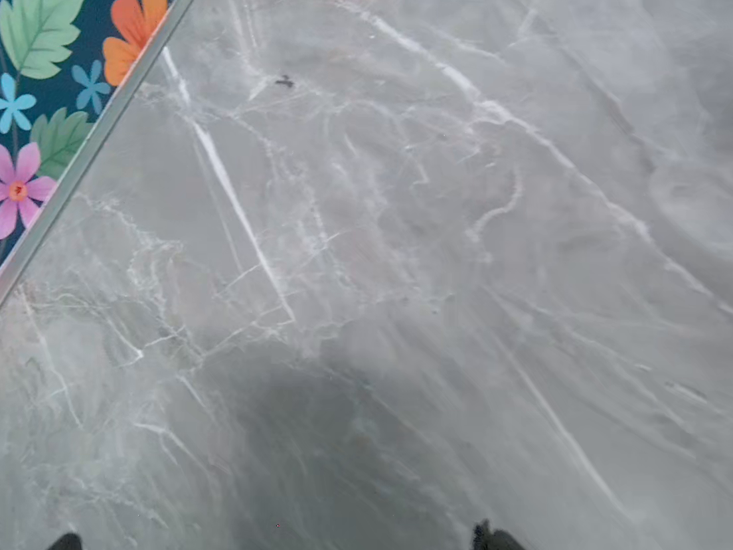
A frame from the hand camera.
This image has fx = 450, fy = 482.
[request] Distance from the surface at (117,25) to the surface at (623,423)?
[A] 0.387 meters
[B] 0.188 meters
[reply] [A] 0.387 meters
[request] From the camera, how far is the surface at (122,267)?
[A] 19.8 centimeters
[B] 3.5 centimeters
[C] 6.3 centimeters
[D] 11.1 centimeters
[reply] [A] 19.8 centimeters
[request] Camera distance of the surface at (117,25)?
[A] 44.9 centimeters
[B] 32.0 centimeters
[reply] [B] 32.0 centimeters
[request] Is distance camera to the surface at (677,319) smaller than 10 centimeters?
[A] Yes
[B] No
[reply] [B] No
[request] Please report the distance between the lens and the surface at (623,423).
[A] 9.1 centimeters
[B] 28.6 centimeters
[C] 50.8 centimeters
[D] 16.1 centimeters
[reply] [D] 16.1 centimeters
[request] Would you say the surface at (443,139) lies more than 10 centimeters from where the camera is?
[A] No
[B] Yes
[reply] [B] Yes
